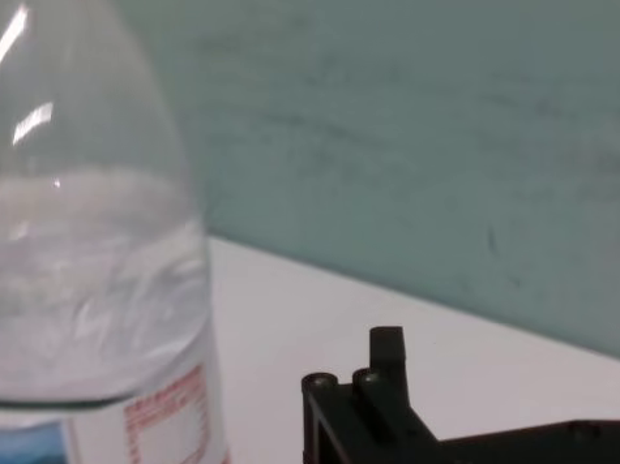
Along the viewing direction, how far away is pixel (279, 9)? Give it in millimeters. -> I'd say 509 mm.
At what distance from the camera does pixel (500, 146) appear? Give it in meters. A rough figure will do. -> Its depth is about 0.42 m.
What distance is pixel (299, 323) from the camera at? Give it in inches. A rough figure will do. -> Roughly 18 in from the viewpoint.
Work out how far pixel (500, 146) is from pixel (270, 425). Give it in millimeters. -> About 188 mm, straight-line.
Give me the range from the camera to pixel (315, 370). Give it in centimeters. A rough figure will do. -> Estimated at 41 cm.
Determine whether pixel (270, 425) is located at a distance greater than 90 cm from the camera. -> no
